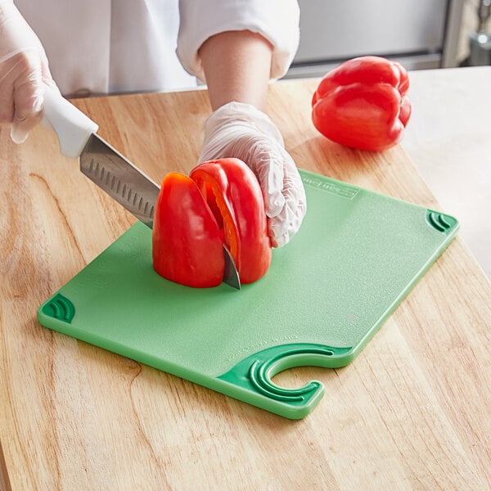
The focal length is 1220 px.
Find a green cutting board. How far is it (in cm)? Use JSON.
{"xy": [270, 308], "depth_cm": 95.7}
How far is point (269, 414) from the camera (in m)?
0.883
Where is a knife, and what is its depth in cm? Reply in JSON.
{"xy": [109, 166], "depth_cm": 100.0}
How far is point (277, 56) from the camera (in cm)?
121.6
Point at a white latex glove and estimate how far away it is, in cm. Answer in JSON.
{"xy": [263, 159], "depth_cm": 101.3}
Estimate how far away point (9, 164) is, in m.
1.128
